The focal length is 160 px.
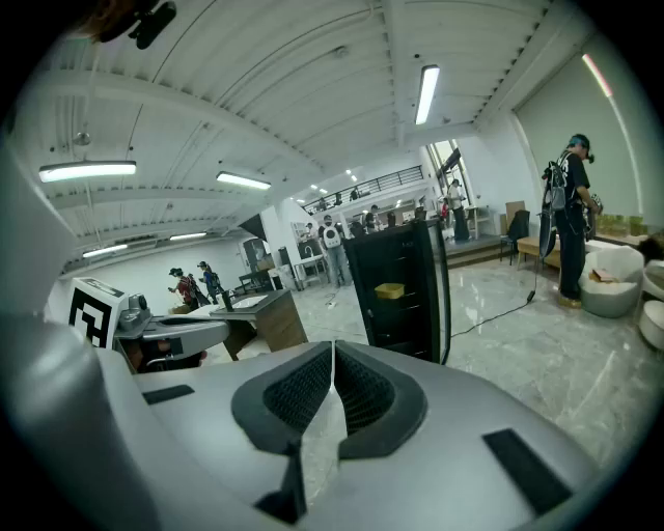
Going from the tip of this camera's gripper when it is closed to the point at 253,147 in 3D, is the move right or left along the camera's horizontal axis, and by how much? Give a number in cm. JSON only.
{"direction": "left", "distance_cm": 124.3}

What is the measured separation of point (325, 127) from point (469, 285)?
3.272 metres

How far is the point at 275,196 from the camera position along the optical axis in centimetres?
402.7

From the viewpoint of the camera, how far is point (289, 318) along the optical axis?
1.395 m

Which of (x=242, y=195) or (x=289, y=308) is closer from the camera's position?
(x=289, y=308)

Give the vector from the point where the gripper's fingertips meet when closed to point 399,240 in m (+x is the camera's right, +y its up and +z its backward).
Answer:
(0.357, 0.182, -0.679)

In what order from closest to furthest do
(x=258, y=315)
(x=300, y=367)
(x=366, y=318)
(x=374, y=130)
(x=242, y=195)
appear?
1. (x=300, y=367)
2. (x=366, y=318)
3. (x=258, y=315)
4. (x=374, y=130)
5. (x=242, y=195)

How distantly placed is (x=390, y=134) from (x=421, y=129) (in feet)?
2.290

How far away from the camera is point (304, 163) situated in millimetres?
2769

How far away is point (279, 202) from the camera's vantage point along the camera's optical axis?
410.3 centimetres

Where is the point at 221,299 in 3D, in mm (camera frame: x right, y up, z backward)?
(-1053, -328, -1276)

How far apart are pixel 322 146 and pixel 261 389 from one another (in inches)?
135.88

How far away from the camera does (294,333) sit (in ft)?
4.637

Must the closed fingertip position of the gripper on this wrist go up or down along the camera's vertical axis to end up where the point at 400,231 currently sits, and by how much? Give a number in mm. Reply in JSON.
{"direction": "up", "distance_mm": 212}

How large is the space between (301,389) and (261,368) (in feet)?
0.085

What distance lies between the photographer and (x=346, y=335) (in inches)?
68.74

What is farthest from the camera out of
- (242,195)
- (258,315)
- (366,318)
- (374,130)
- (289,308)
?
(242,195)

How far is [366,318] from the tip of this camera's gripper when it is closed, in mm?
805

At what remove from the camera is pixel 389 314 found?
86.3 centimetres

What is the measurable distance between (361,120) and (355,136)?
44.6cm

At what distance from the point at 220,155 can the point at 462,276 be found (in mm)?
4337

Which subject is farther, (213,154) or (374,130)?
(374,130)

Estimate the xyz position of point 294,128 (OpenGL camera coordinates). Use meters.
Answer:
(-0.589, 2.043, -1.874)

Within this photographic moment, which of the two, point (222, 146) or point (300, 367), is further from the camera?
point (222, 146)

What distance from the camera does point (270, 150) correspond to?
2.200 m

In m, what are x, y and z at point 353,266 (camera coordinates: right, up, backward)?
(0.099, -0.008, -0.784)

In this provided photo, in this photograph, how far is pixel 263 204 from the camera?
417.8 centimetres
